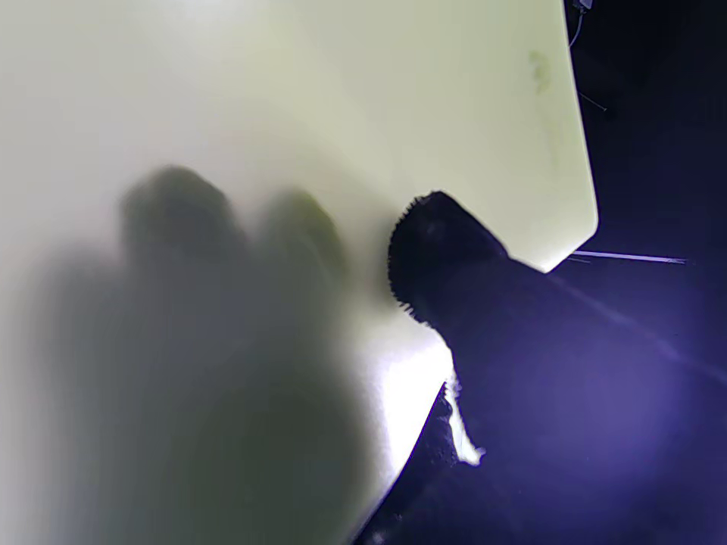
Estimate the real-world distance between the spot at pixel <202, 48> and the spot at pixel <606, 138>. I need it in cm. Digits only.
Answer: 235.3
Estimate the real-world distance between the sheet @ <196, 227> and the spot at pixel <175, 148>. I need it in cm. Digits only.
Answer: 1.4
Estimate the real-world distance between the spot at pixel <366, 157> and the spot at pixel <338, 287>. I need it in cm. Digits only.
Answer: 3.2
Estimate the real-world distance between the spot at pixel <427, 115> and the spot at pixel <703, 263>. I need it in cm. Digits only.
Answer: 220.0
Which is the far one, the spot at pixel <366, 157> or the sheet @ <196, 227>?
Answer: spot at pixel <366, 157>
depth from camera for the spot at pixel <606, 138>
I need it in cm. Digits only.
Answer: 205.8
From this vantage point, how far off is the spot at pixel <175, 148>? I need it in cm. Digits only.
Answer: 7.1
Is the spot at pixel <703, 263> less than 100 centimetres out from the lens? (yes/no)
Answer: no
